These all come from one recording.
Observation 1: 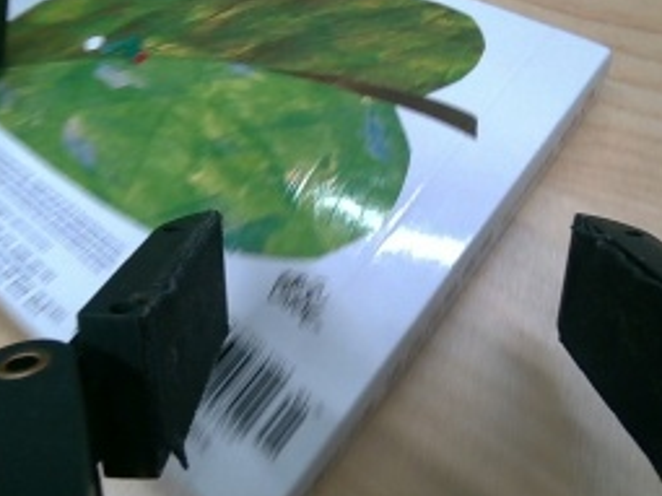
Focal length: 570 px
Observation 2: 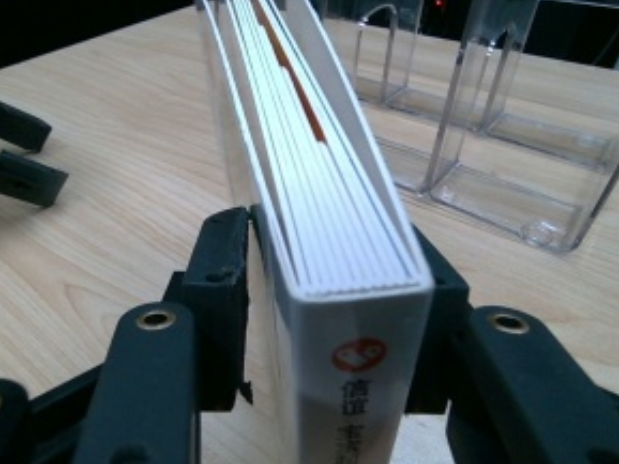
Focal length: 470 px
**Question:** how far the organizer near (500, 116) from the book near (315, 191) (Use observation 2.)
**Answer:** 0.327 m

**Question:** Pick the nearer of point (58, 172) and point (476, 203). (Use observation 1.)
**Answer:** point (476, 203)

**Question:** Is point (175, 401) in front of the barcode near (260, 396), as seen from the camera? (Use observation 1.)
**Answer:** yes

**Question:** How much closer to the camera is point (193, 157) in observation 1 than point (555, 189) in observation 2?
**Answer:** 0.171 m

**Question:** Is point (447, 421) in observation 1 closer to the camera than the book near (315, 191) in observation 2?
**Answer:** no

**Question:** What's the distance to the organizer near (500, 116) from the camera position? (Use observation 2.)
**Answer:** 0.363 m

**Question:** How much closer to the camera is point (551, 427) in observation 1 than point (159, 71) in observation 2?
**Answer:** 0.329 m

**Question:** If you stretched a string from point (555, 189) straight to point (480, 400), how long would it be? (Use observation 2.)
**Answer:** 0.262 m

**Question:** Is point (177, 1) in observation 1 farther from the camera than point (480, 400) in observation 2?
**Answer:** yes

